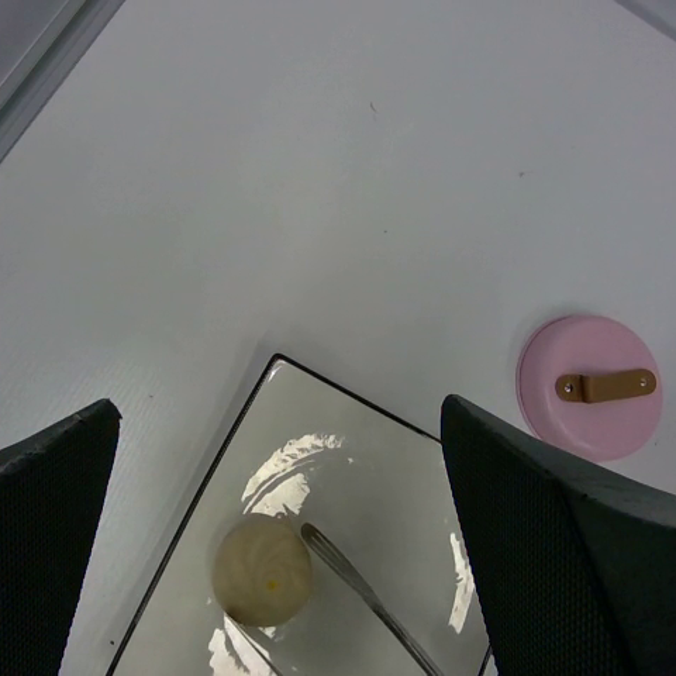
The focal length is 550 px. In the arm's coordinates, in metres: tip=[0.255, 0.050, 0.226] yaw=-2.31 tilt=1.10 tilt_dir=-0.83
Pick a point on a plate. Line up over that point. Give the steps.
Plate: at (314, 454)
Spot straight below the gripper: (215, 437)
Gap right in the image ≈ 0.063 m
Gap up in the image ≈ -0.010 m
Image right, in the arm's axes = (cos(yaw), sin(yaw)) = (cos(-2.31), sin(-2.31)) = (-0.674, -0.739)
Image up, in the arm's axes = (-sin(yaw), cos(yaw)) = (0.739, -0.674)
Move = gap right × image right + gap up × image up = 0.063 × (-0.674, -0.739) + (-0.010) × (0.739, -0.674) = (-0.050, -0.040) m
Target = tip + move = (0.255, 0.050) + (-0.050, -0.040) = (0.205, 0.010) m
Distance to move = √((-0.050)² + (-0.040)²) = 0.064 m
Lined up already (within 0.02 m)? 0.064 ≥ 0.02, so no
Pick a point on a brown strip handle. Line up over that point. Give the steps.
Brown strip handle: at (633, 383)
Spot straight below the gripper: (215, 437)
Gap right in the image ≈ 0.293 m
Gap up in the image ≈ 0.037 m
Image right, in the arm's axes = (cos(yaw), sin(yaw)) = (cos(-2.31), sin(-2.31)) = (-0.674, -0.739)
Image up, in the arm's axes = (-sin(yaw), cos(yaw)) = (0.739, -0.674)
Move = gap right × image right + gap up × image up = 0.293 × (-0.674, -0.739) + 0.037 × (0.739, -0.674) = (-0.170, -0.241) m
Target = tip + move = (0.255, 0.050) + (-0.170, -0.241) = (0.085, -0.191) m
Distance to move = √((-0.170)² + (-0.241)²) = 0.295 m
Lined up already (within 0.02 m)? 0.295 ≥ 0.02, so no
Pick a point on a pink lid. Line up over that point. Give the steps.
Pink lid: at (589, 345)
Spot straight below the gripper: (215, 437)
Gap right in the image ≈ 0.264 m
Gap up in the image ≈ 0.065 m
Image right, in the arm's axes = (cos(yaw), sin(yaw)) = (cos(-2.31), sin(-2.31)) = (-0.674, -0.739)
Image up, in the arm's axes = (-sin(yaw), cos(yaw)) = (0.739, -0.674)
Move = gap right × image right + gap up × image up = 0.264 × (-0.674, -0.739) + 0.065 × (0.739, -0.674) = (-0.130, -0.239) m
Target = tip + move = (0.255, 0.050) + (-0.130, -0.239) = (0.125, -0.189) m
Distance to move = √((-0.130)² + (-0.239)²) = 0.272 m
Lined up already (within 0.02 m)? 0.272 ≥ 0.02, so no
